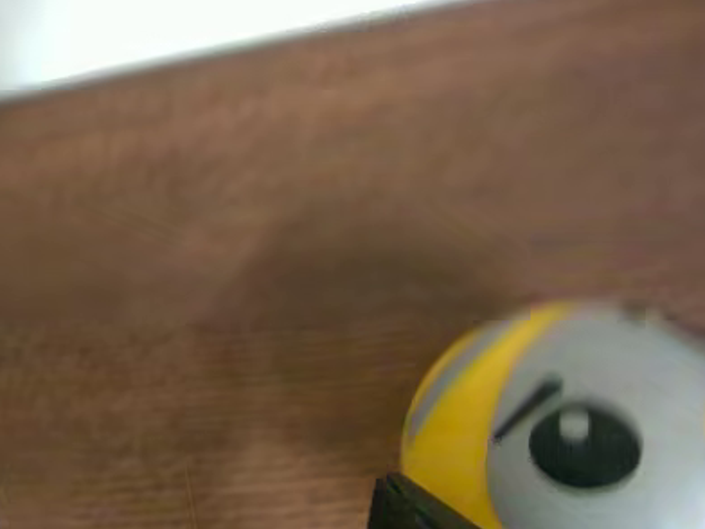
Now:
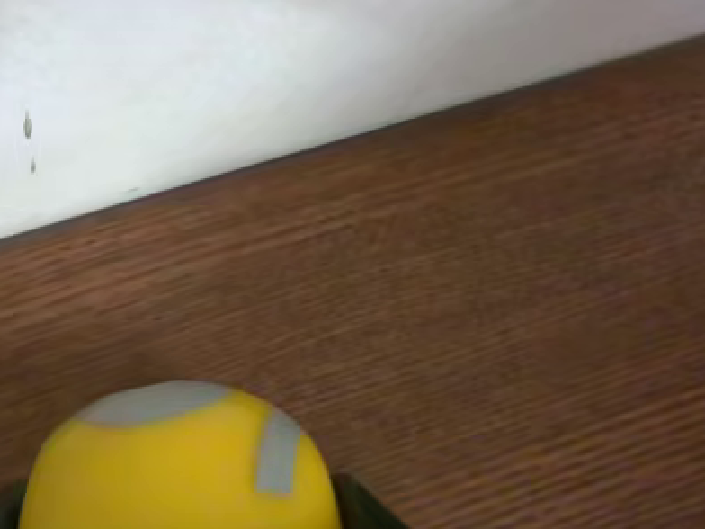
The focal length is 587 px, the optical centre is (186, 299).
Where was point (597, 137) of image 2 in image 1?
out of view
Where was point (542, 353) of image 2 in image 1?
out of view
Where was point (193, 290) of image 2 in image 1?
[528, 87]
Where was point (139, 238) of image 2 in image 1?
[476, 35]
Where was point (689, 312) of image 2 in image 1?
out of view
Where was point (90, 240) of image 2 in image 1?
[427, 33]
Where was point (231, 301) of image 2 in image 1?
[567, 100]
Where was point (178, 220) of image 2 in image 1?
[518, 20]
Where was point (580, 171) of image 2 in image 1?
out of view
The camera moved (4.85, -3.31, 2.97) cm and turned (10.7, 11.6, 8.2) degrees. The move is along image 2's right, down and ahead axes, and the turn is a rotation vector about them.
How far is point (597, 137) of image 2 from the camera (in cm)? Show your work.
In image 1: out of view, so can't triangulate
Depth by eye ≈ 15.8 cm
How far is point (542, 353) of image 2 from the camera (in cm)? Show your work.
In image 1: out of view, so can't triangulate
Depth by eye ≈ 13.4 cm
